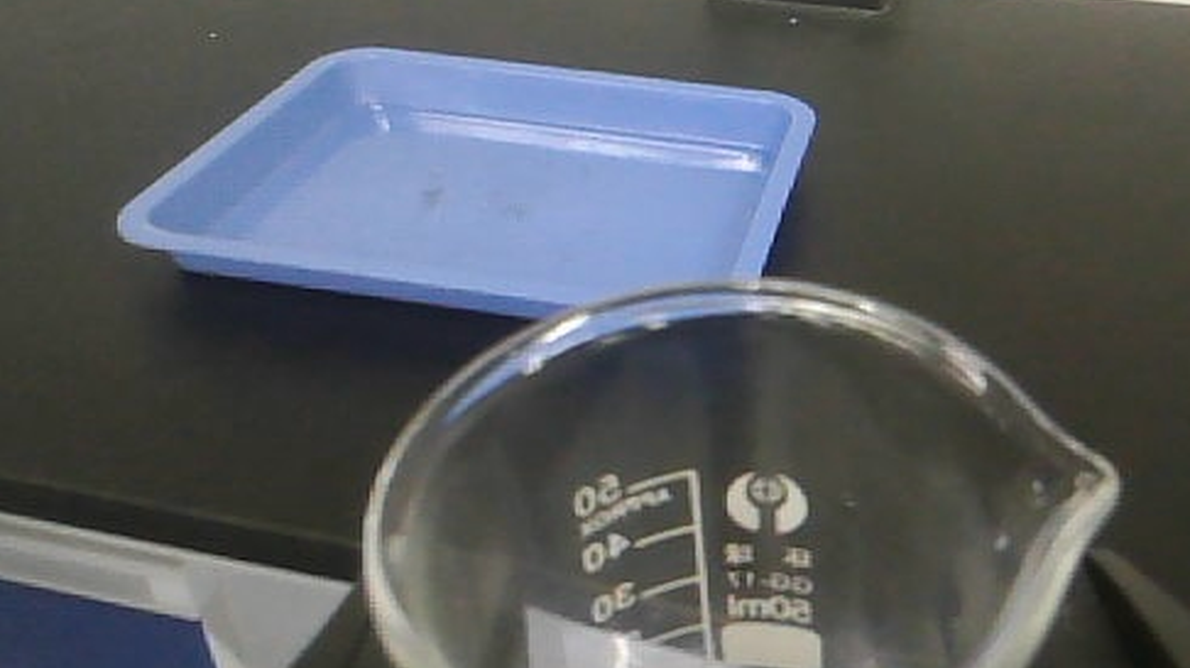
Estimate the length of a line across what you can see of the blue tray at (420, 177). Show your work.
Actual size ~ 32.6 cm
Opposite edges: (195, 152), (777, 218)
Size in the image = sqrt((777 - 195)**2 + (218 - 152)**2) = 586 px
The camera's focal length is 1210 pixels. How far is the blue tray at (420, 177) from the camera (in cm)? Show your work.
Distance from the camera = focal length * actual size / size in the image = 1210 * 32.6 / 586 = 67.3 cm
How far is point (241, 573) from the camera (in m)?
0.503
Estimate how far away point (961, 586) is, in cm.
11.5
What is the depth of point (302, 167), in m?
0.725
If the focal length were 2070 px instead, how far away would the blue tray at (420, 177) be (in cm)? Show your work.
Distance from the camera = focal length * actual size / size in the image = 2070 * 32.6 / 586 = 115.2 cm
